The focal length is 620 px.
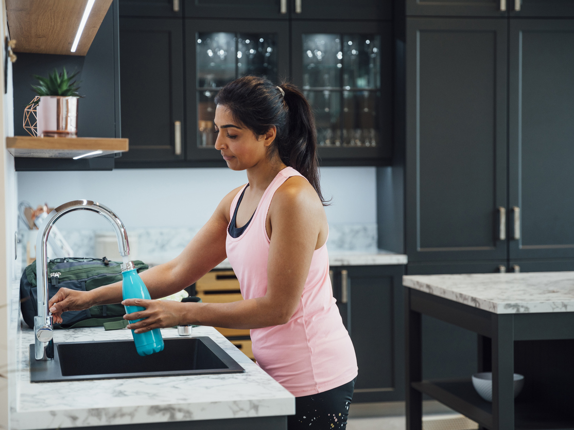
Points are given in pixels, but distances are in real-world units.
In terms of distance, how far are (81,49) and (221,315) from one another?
1.00 meters

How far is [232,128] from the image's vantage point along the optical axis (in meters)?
1.40

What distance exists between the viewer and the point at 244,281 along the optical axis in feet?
4.69

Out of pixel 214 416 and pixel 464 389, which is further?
pixel 464 389

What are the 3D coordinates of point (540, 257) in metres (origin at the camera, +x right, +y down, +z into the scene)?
(1.44, 0.24, 3.54)

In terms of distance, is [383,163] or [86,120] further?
[383,163]

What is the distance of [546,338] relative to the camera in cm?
196

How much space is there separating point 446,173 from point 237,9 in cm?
147

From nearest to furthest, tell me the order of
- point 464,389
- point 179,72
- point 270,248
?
point 270,248, point 464,389, point 179,72

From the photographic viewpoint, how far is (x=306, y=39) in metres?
3.52

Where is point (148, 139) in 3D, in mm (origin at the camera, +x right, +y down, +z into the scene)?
(-754, -414, 3352)

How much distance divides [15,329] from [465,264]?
270 centimetres

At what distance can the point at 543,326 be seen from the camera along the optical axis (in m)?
1.95

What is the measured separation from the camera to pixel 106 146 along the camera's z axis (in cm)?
107

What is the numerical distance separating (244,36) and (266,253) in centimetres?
239

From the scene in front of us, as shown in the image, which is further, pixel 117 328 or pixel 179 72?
pixel 179 72

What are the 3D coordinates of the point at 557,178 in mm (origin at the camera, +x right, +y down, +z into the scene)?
(1544, -210, 3558)

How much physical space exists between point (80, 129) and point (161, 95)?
4.77 feet

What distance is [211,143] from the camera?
136 inches

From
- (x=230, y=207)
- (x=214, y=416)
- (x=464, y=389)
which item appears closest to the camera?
(x=214, y=416)

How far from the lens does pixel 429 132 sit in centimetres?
344

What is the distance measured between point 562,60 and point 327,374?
2907mm

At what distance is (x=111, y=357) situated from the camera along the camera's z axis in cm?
150
